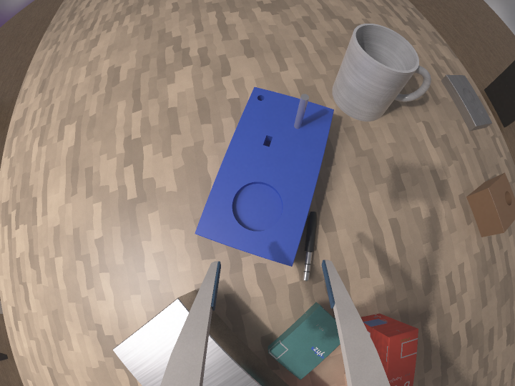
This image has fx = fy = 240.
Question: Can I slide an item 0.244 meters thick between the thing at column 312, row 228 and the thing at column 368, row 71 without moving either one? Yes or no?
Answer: No

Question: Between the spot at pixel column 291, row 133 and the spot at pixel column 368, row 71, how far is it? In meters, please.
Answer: 0.103

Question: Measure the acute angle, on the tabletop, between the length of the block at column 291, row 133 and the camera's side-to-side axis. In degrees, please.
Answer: 72

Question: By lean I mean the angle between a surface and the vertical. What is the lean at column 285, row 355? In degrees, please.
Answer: 90

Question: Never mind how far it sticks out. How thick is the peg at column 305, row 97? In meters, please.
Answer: 0.007

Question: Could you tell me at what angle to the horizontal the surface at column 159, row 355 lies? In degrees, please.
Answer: 0

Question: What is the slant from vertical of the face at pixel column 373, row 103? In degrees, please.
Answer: 0

